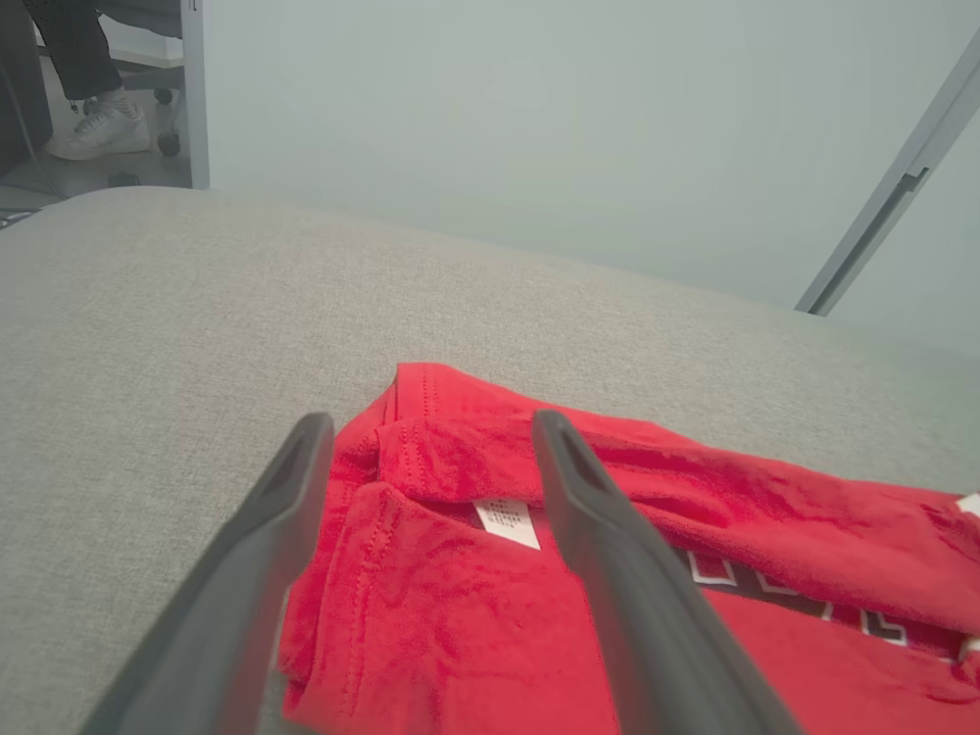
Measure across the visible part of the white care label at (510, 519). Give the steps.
True size ≈ 2.6 cm
Opposite edges: (475, 506), (532, 527)
Apparent size = sqrt((532 - 475)^2 + (527 - 506)^2) = 61 px
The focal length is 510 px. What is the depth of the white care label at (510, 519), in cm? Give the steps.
Depth = focal length * true size / apparent size = 510 * 2.6 / 61 = 21.7 cm
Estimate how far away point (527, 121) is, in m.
0.668
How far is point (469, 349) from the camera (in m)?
0.304
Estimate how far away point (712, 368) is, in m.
0.335
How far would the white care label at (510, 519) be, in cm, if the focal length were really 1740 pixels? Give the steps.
Depth = focal length * true size / apparent size = 1740 * 2.6 / 61 = 74.2 cm
